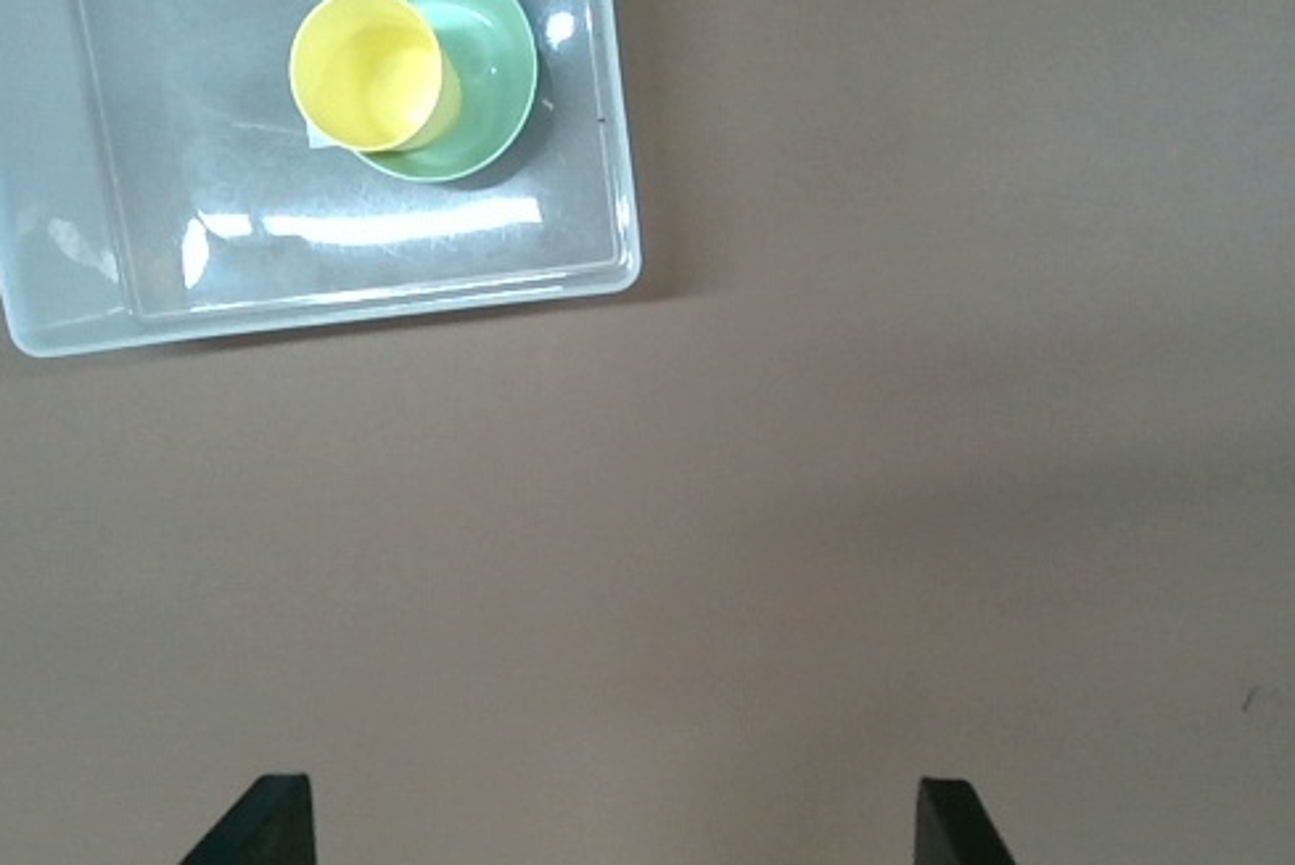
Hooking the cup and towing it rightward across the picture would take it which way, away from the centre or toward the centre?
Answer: Toward the centre.
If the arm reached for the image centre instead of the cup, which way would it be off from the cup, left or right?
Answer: Right.
